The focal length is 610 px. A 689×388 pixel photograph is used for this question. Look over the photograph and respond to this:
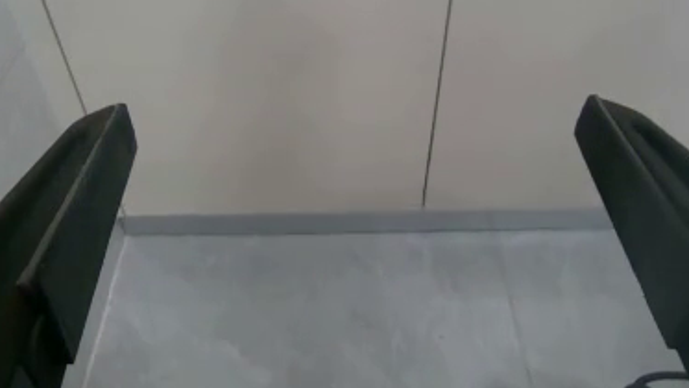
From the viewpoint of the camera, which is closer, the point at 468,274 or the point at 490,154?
the point at 490,154

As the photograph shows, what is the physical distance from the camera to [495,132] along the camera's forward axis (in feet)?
2.375

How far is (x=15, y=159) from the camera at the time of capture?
0.576 metres

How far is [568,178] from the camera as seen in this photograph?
791 mm

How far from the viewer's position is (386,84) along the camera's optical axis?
65.9 cm

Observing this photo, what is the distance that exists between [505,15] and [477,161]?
0.211 metres

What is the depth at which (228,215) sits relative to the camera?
0.864m

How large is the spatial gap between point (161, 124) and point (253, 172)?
0.131 metres

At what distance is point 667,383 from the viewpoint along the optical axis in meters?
0.746

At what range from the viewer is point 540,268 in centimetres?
88.7

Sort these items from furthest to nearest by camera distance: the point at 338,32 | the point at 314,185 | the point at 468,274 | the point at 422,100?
the point at 468,274, the point at 314,185, the point at 422,100, the point at 338,32

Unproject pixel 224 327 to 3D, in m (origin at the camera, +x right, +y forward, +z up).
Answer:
(-0.163, 0.812, -0.181)

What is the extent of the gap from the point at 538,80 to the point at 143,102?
44.6 cm

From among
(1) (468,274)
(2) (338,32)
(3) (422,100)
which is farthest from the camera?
(1) (468,274)

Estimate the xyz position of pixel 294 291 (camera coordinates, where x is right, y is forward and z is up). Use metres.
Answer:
(-0.071, 0.852, -0.137)

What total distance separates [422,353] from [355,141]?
0.966 ft

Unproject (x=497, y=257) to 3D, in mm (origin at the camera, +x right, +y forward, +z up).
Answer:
(226, 898, -94)

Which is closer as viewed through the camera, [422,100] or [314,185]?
[422,100]

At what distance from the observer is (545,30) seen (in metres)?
0.619

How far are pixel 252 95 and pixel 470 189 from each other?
0.321 m

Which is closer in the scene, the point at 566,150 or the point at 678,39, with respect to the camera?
the point at 678,39

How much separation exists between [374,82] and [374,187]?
0.172 m

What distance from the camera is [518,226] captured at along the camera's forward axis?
92.9 centimetres
